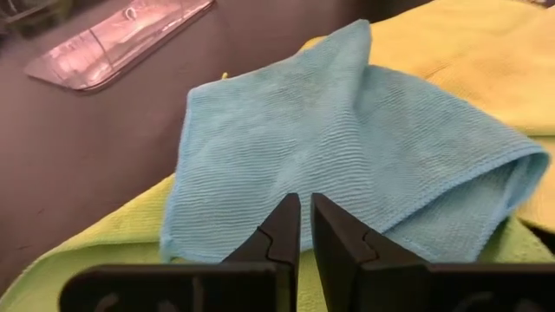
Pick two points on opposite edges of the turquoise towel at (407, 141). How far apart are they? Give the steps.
Physical size: about 20.0 cm
Edge pixels: (181, 141), (531, 141)
Size in pixels = 531 - 181 = 350 px
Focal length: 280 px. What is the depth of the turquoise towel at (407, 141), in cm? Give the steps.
Depth = focal length * physical size / size in pixels = 280 * 20.0 / 350 = 16.0 cm
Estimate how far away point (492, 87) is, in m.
0.18
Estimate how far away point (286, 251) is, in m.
0.06
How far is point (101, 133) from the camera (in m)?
0.24
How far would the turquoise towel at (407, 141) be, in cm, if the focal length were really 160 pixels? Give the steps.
Depth = focal length * physical size / size in pixels = 160 * 20.0 / 350 = 9.1 cm
